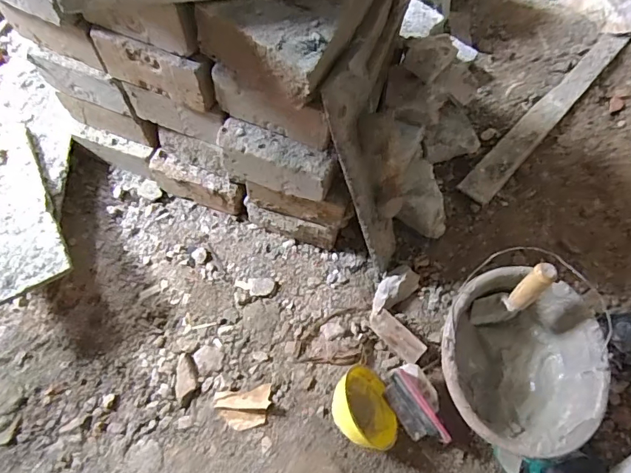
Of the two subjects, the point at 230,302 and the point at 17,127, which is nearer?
the point at 230,302

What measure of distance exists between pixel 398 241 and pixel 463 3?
0.805 meters

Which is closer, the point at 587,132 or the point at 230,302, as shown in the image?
the point at 230,302

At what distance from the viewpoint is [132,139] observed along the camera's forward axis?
39.61 inches

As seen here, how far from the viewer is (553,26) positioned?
4.479 feet

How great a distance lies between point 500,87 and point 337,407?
0.956 meters

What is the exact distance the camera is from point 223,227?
104.0cm

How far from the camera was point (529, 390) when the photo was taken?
0.822m

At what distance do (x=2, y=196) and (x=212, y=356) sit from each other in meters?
0.531

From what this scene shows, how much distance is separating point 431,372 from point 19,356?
810 mm

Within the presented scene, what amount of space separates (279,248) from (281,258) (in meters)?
0.023

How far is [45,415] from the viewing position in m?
0.857

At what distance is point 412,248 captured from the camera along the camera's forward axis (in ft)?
3.294

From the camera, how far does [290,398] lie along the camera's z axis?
0.871 metres

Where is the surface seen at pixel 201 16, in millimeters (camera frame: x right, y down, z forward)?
(-160, -308, 638)

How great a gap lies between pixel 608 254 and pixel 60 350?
119.7cm

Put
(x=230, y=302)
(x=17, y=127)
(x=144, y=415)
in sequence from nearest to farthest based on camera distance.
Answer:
1. (x=144, y=415)
2. (x=230, y=302)
3. (x=17, y=127)

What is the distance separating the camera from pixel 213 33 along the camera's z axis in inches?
25.61

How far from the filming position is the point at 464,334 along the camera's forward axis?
862 mm

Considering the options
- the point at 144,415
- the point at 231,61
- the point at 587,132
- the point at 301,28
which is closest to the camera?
the point at 301,28

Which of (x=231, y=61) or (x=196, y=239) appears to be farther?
(x=196, y=239)

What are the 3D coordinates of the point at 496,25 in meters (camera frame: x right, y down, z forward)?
(0.532, -0.622, 1.342)

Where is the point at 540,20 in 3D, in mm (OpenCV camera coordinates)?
(685, -655, 1382)
